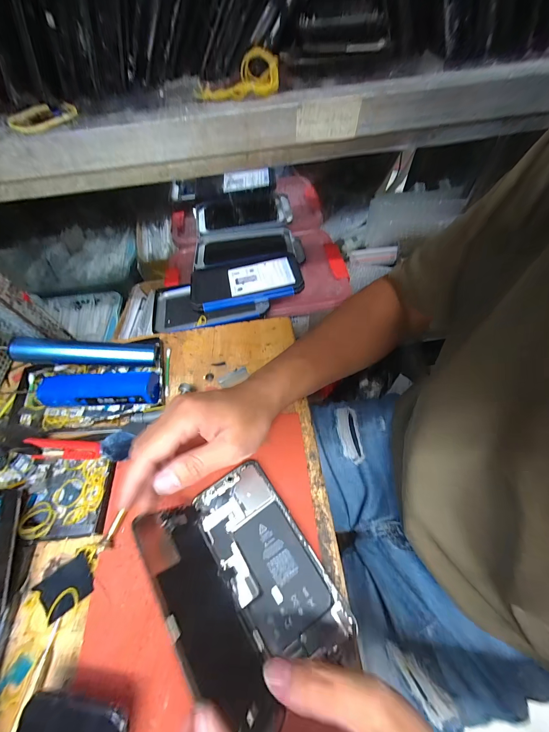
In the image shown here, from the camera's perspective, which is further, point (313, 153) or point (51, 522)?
point (51, 522)

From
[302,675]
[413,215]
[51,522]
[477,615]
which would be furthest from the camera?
[413,215]

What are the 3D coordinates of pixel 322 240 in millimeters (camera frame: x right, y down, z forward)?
(89, -234, 511)

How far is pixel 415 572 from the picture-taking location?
348mm

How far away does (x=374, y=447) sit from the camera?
0.433m

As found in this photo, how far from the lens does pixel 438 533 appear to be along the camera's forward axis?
0.300 m

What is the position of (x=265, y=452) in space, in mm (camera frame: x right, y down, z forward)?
(-9, 91, 289)

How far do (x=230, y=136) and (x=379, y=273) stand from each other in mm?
420

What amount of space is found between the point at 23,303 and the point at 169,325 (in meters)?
0.161

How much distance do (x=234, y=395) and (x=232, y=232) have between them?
395 millimetres

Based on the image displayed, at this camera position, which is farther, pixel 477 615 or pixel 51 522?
pixel 477 615

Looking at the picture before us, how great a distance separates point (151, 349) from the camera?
34.4 centimetres

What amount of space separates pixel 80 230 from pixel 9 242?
0.491ft

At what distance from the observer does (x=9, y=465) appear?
30.0cm

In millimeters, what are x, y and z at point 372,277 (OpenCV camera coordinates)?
(199, -181, 557)

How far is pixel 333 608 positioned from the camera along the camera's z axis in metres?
0.221

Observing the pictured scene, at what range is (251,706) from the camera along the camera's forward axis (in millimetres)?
171

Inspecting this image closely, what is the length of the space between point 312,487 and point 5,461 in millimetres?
330

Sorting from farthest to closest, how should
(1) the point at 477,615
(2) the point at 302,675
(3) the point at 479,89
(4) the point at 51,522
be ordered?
1. (1) the point at 477,615
2. (4) the point at 51,522
3. (3) the point at 479,89
4. (2) the point at 302,675

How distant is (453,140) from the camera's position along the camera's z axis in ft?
0.763

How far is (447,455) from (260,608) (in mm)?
232

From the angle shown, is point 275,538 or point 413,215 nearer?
point 275,538

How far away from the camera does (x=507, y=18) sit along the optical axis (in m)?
0.211
